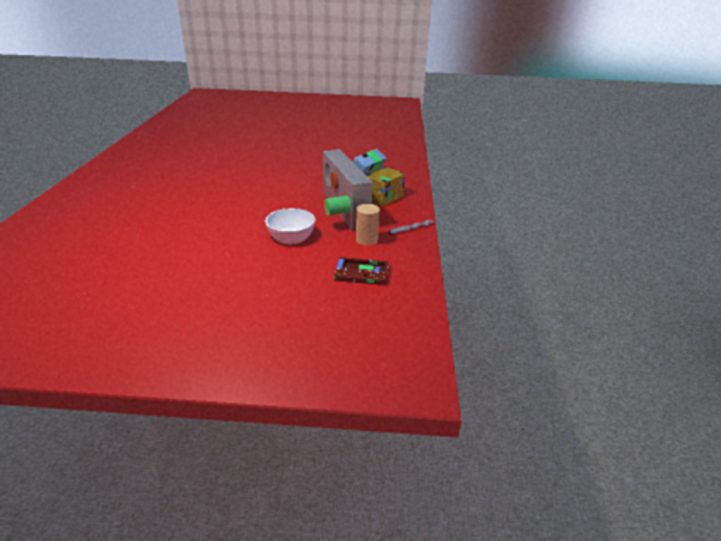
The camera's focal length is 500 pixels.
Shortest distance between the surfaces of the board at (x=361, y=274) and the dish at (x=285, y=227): 7.7 centimeters
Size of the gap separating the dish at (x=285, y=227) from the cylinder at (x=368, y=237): 7.1 centimeters
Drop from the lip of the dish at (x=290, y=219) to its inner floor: 3.0 centimeters
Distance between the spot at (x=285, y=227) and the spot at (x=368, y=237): 15.4 centimeters
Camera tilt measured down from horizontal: 33 degrees
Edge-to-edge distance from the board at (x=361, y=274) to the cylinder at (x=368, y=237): 5.8 centimeters
